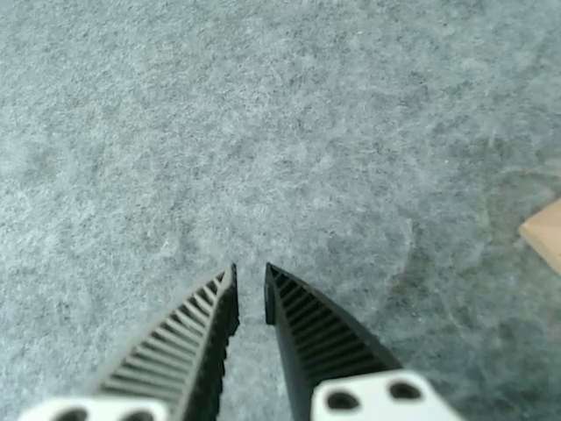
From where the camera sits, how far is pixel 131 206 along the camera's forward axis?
192mm

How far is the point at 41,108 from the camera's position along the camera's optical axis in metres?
0.225

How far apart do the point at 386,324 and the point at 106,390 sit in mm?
100

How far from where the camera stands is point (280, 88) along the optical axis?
0.192 meters

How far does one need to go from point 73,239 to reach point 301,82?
0.133m

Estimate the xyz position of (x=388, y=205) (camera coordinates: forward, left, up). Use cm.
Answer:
(15.9, -4.6, 0.1)

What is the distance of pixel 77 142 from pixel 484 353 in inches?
8.24

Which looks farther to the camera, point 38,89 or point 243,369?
point 38,89

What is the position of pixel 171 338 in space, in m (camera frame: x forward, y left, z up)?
(0.094, 0.024, -0.030)

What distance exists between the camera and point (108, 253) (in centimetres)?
18.4

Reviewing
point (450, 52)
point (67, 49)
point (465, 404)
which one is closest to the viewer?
point (465, 404)

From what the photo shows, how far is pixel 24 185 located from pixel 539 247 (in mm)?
236

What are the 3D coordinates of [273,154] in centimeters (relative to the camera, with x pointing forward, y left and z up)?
(17.9, 0.0, 2.4)

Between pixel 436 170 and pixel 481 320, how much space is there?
0.058 m

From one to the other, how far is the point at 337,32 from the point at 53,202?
166 mm

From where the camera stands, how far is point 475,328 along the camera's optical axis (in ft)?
0.463

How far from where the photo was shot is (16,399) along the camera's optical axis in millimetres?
179

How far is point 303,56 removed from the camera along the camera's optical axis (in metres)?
0.195

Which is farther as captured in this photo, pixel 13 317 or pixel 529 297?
pixel 13 317

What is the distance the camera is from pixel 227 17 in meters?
0.215

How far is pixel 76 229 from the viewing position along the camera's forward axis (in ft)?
0.639

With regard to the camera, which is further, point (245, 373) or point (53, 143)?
point (53, 143)

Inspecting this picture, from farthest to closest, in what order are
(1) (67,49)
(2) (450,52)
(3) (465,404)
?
(1) (67,49), (2) (450,52), (3) (465,404)
